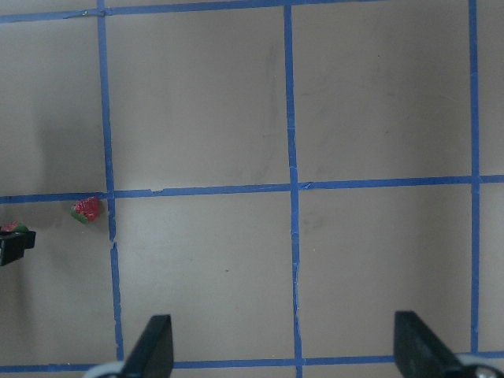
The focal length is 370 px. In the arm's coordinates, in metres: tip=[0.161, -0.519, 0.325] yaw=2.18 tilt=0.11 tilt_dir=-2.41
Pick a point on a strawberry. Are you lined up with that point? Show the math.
Strawberry: at (87, 209)
Going straight down, the gripper lands at: (268, 234)
Error right in the image ≈ -0.228 m
Error up in the image ≈ 0.041 m
Image right, in the arm's axes = (cos(yaw), sin(yaw)) = (cos(2.18), sin(2.18)) = (-0.572, 0.820)
Image up, in the arm's axes = (-sin(yaw), cos(yaw)) = (-0.820, -0.572)
Move = error right × image right + error up × image up = -0.228 × (-0.572, 0.820) + 0.041 × (-0.820, -0.572) = (0.097, -0.210) m
New position = tip + move = (0.161, -0.519) + (0.097, -0.210) = (0.258, -0.729) m
Length of the move = √(0.097² + (-0.210)²) = 0.231 m
Lined up (within 0.02 m)? 0.231 ≥ 0.02, so no
